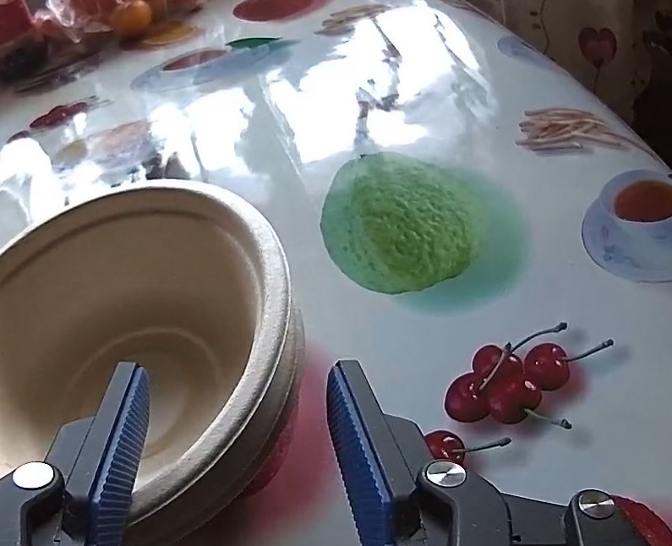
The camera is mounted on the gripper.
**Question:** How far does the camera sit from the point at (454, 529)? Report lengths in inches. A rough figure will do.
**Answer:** 3 inches

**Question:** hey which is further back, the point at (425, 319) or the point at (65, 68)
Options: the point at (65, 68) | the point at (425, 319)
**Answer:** the point at (65, 68)

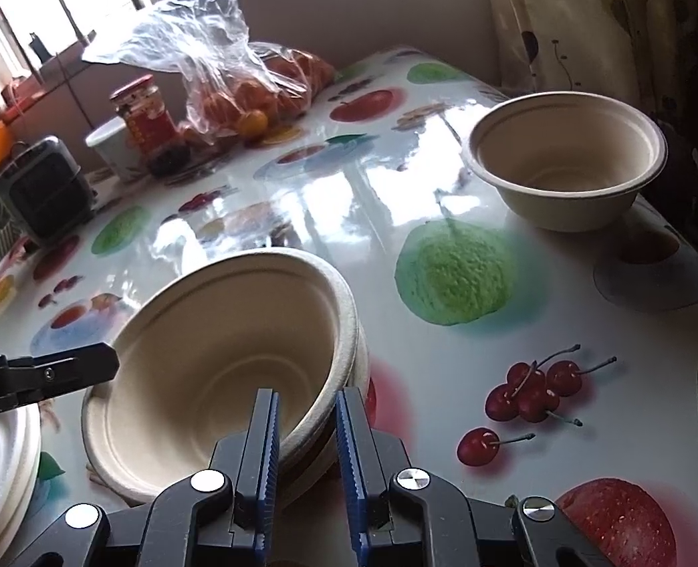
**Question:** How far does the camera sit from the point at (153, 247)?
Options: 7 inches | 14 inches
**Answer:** 14 inches

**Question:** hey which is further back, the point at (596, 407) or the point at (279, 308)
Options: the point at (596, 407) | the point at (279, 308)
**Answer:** the point at (279, 308)

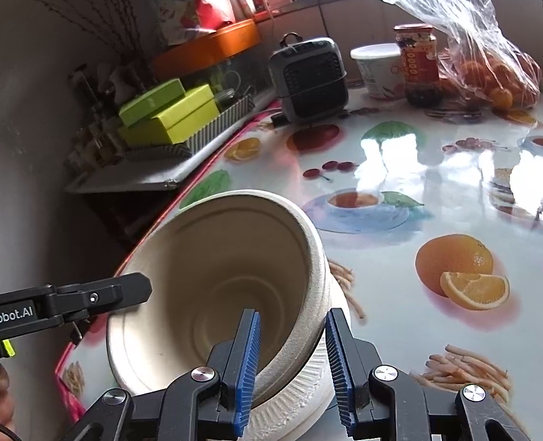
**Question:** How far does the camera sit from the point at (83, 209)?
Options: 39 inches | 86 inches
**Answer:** 39 inches

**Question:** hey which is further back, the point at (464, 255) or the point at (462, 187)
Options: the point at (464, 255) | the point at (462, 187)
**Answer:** the point at (462, 187)

